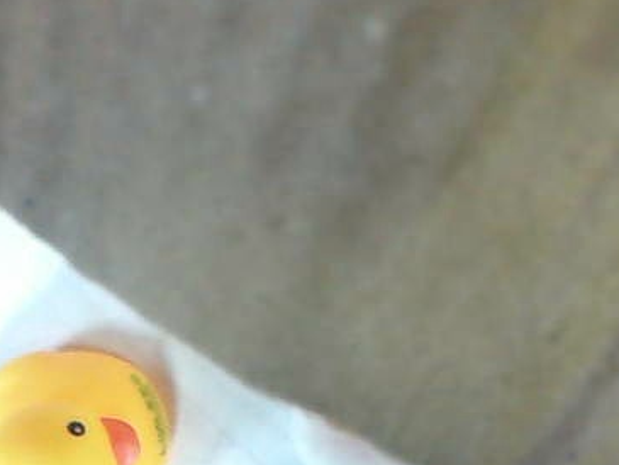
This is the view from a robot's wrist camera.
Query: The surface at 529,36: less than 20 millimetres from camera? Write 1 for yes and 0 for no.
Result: 0
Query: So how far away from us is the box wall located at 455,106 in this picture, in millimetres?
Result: 49 millimetres
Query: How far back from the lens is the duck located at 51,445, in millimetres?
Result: 159 millimetres
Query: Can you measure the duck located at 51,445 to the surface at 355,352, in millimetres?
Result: 113 millimetres
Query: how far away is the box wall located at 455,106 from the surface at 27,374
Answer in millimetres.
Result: 153 millimetres
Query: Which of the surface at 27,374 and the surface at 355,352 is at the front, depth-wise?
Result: the surface at 355,352
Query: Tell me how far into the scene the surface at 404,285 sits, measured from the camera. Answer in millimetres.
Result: 58 millimetres
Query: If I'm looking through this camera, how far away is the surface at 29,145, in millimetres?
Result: 68 millimetres
